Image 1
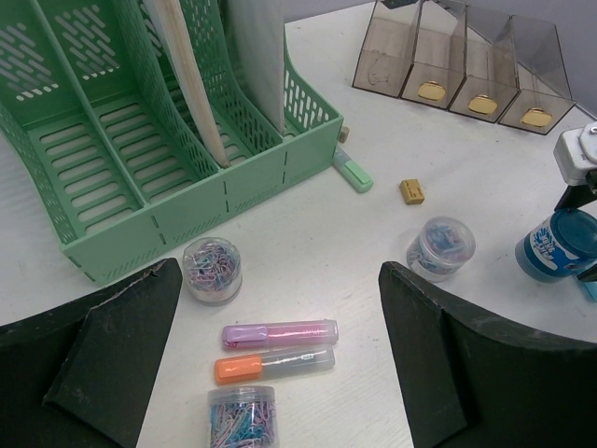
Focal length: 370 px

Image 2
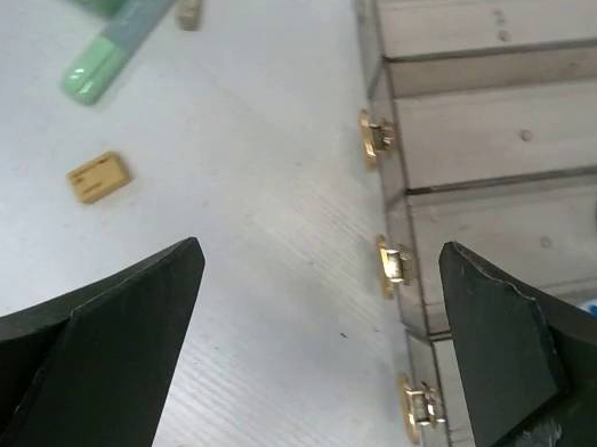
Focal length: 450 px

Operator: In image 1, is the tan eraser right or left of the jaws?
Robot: Right.
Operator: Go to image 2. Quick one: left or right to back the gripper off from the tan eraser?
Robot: Right.
